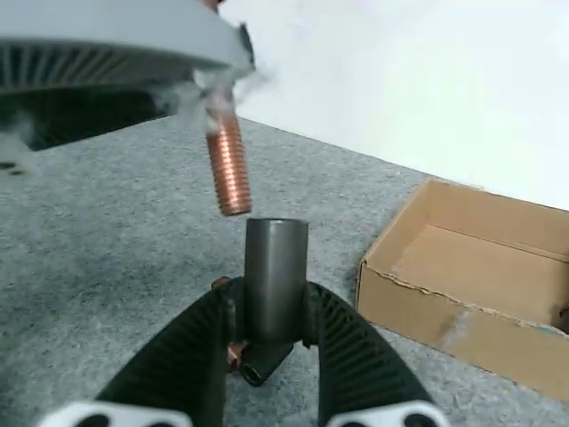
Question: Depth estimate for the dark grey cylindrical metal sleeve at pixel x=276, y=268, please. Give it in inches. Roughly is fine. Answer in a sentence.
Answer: The camera is separated from the dark grey cylindrical metal sleeve at pixel x=276, y=268 by 4 inches.

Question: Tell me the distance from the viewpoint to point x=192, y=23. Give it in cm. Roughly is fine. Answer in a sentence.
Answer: The estimated depth of point x=192, y=23 from the camera is 10 centimetres.

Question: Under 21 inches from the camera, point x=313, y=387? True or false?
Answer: true

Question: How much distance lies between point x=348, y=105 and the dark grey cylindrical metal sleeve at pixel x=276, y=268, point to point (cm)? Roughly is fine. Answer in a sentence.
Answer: Measured in 3D, the distance from point x=348, y=105 to the dark grey cylindrical metal sleeve at pixel x=276, y=268 is 47 centimetres.

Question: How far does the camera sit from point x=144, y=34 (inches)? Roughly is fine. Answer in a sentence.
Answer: Relative to the camera, point x=144, y=34 sits at a depth of 3 inches.

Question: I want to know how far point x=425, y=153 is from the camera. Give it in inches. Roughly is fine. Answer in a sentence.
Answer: Looking through the camera, point x=425, y=153 is about 20 inches away.

